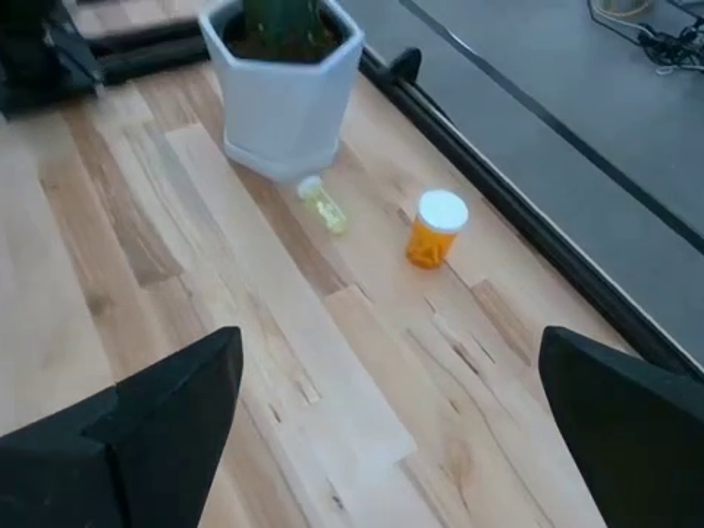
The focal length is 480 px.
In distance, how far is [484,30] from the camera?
2.575 m

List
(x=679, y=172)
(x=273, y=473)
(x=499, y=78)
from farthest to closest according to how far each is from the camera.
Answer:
(x=499, y=78) → (x=679, y=172) → (x=273, y=473)

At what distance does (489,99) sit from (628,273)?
1.010m

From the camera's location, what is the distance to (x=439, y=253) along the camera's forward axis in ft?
1.456

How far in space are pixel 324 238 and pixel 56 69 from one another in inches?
13.97

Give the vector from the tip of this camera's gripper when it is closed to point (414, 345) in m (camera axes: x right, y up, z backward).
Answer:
(0.044, -0.051, -0.305)

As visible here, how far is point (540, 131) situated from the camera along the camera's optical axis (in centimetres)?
210.5

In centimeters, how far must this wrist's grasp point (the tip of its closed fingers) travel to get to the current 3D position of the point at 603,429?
4.4

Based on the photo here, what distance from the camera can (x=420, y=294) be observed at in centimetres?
44.5

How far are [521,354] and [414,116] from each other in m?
0.316

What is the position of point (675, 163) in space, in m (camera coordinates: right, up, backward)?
(1.426, 0.443, -2.090)

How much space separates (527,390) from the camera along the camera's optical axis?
0.401 meters

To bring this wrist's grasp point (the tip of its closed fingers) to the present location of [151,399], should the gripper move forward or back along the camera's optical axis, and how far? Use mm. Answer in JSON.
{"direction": "back", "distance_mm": 39}

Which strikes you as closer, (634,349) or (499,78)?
(634,349)

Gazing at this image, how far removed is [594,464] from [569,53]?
293.2 cm

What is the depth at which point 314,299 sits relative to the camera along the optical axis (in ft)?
1.406

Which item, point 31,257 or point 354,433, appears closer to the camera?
point 354,433

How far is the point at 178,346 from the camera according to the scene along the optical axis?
0.387 metres

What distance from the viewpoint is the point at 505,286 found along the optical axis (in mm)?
463

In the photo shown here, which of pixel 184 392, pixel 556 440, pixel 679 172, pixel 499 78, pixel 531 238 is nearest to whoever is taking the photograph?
pixel 184 392

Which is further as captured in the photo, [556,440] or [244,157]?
[244,157]

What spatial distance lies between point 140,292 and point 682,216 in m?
2.123

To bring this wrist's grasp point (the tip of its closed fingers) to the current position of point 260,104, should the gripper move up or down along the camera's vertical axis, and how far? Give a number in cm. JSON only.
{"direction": "up", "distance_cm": 16.3}

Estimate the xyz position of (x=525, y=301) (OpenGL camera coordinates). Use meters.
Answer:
(0.166, -0.036, -0.455)

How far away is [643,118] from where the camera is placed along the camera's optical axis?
7.441ft

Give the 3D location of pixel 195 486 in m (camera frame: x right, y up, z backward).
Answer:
(-0.027, -0.039, -0.083)

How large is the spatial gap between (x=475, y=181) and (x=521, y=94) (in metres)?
1.952
